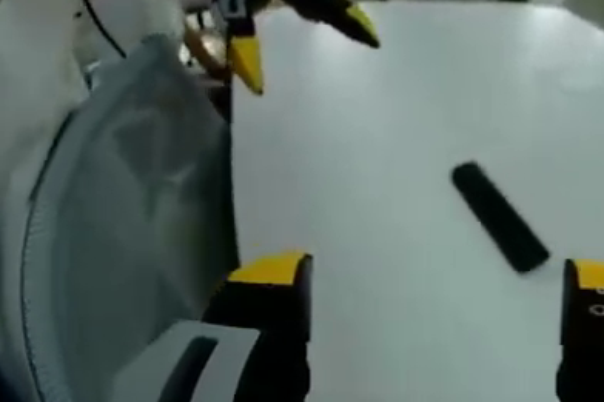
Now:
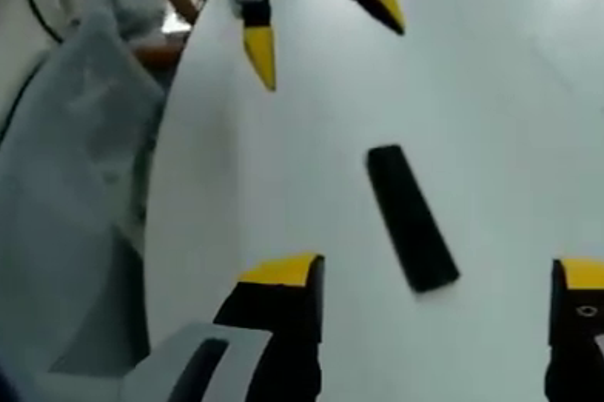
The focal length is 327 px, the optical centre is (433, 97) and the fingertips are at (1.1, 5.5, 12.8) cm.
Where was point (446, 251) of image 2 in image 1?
[533, 238]
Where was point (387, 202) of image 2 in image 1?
[479, 206]
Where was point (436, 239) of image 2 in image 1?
[526, 228]
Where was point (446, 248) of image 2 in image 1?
[533, 235]
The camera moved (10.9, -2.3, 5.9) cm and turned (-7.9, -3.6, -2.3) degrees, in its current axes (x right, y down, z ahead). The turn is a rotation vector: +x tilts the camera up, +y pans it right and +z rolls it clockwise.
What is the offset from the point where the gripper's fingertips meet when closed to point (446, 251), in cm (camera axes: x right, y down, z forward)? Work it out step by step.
Same point in image 1: (533, 238)
Lens distortion: too large to triangulate
Estimated depth ≈ 25.1 cm
Right of the camera ≈ 1.0 cm
Down from the camera ≈ 12.8 cm
Offset = (right, down, depth) - fingertips = (1.0, 12.8, 25.1) - (1.1, 5.5, 12.8) = (-0.1, 7.3, 12.3) cm
Would the fingertips close on that exact spot? no
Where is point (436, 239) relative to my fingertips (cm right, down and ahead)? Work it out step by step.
Same point in image 1: (526, 228)
Lens distortion: too large to triangulate
Estimated depth ≈ 25.9 cm
Right of the camera ≈ 0.3 cm
Down from the camera ≈ 12.0 cm
Offset = (right, down, depth) - fingertips = (0.3, 12.0, 25.9) - (1.1, 5.5, 12.8) = (-0.8, 6.5, 13.1) cm
Would the fingertips close on that exact spot? no
